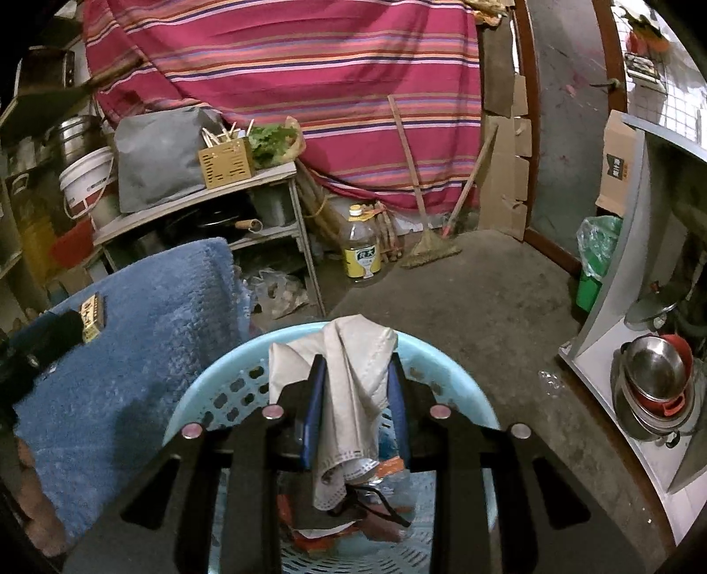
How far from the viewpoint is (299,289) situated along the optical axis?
1064 mm

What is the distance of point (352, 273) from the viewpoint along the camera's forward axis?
1.110 metres

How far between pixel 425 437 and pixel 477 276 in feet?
3.859

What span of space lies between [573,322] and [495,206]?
2.638 feet

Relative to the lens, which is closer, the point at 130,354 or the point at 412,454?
the point at 412,454

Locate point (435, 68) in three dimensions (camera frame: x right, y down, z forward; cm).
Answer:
(37.9, -103.9, 91.8)

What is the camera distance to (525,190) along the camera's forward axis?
3.808 ft

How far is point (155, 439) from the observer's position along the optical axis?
0.500ft

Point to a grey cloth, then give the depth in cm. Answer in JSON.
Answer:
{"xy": [353, 353], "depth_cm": 12.7}

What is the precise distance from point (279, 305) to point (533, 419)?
94.8 centimetres

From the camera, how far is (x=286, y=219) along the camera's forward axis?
82.3 centimetres

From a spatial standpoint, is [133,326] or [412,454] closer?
[412,454]

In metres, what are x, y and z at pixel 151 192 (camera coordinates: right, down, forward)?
(-0.701, -0.336, 0.698)

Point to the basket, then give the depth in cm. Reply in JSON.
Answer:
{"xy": [211, 388], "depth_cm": 20.2}

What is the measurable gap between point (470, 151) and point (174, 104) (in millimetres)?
1396

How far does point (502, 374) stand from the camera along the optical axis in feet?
2.351

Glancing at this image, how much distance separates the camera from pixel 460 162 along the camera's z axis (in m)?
1.222

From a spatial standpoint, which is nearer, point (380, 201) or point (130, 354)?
point (130, 354)

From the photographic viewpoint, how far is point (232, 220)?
2.522 feet
